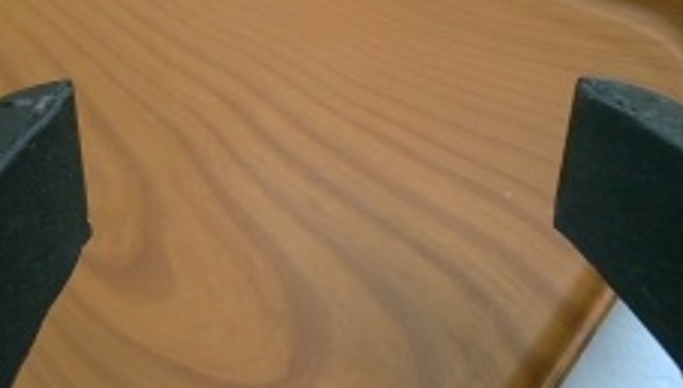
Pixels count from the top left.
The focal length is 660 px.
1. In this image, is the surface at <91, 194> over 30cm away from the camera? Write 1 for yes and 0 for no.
0
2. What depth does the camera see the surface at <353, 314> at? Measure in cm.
15.9
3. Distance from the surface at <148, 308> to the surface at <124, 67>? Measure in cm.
9.0
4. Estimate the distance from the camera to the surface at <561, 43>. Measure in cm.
18.8
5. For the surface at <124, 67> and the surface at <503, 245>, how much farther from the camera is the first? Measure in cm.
5.4
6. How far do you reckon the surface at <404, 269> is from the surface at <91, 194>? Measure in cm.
9.6
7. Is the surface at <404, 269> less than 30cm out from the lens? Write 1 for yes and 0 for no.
1
